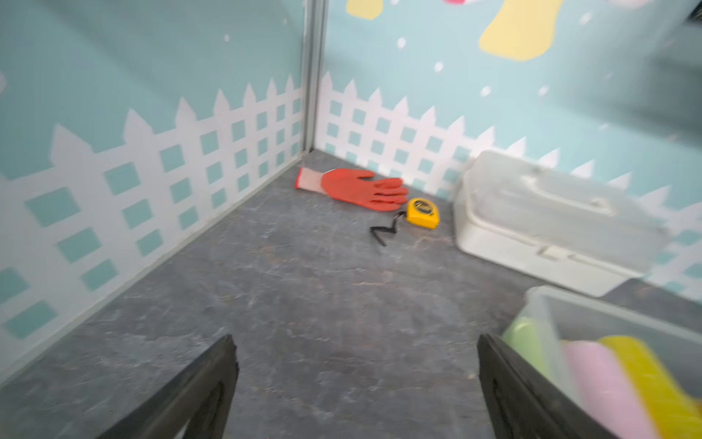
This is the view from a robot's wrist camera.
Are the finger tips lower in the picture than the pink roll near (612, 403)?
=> No.
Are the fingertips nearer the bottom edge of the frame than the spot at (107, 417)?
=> No.
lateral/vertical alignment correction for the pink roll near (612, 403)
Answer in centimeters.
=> Right by 21 centimeters, down by 13 centimeters.
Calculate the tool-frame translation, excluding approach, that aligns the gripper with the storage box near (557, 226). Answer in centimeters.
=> Right by 30 centimeters, down by 9 centimeters.
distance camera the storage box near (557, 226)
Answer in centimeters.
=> Approx. 36 centimeters.
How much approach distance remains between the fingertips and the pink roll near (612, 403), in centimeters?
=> Approx. 5 centimeters.
